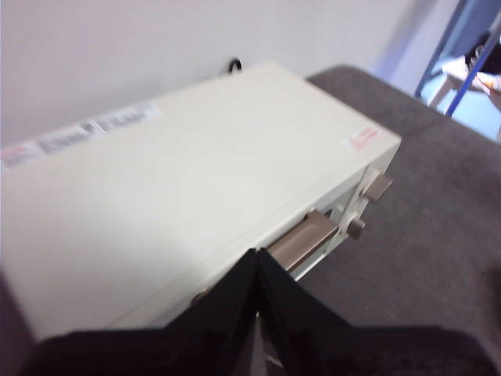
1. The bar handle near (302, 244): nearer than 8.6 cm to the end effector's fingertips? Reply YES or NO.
NO
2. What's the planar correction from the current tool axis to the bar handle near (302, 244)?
3.6 cm to the right and 7.2 cm down
